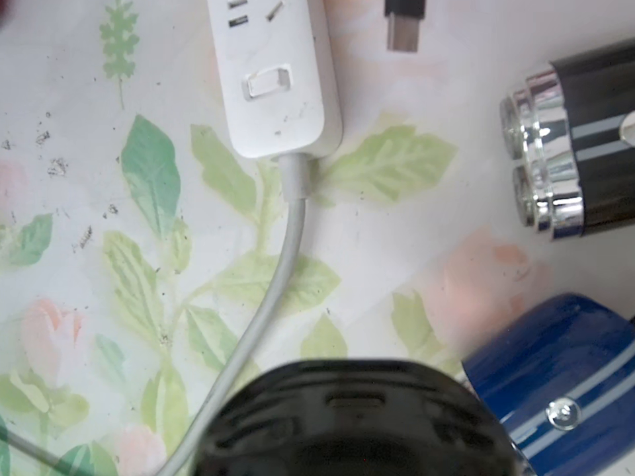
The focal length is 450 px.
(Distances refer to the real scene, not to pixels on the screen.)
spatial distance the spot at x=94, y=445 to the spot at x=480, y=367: 21 centimetres.
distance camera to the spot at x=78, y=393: 25 centimetres.
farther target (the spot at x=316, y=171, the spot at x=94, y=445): The spot at x=94, y=445.
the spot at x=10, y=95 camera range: 25 centimetres.
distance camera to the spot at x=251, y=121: 18 centimetres.
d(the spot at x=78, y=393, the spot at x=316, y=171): 17 centimetres.
